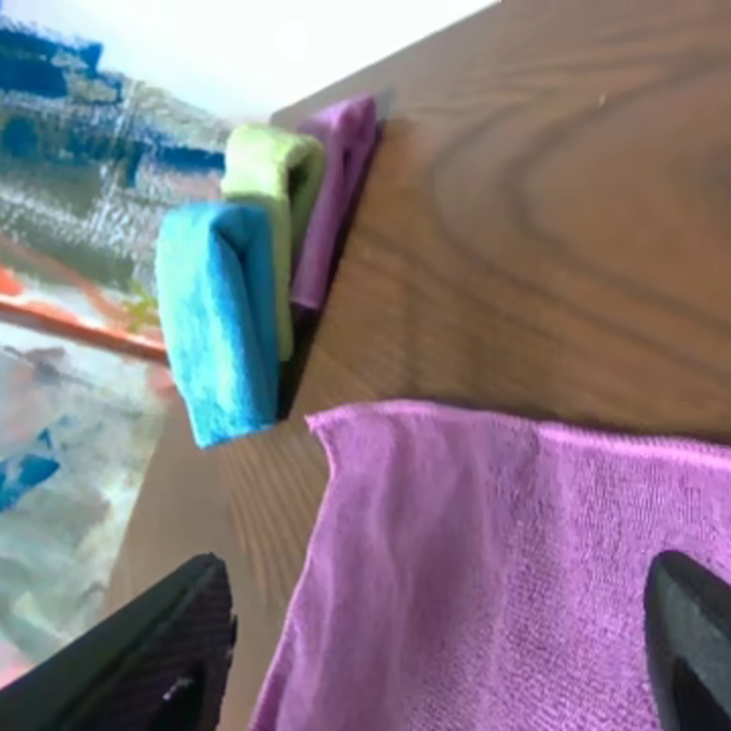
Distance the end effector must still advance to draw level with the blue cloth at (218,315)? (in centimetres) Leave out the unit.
32.0
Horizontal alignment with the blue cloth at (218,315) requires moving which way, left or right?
left
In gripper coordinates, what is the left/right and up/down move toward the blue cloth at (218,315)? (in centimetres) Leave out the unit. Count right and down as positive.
[-13.7, 7.5]
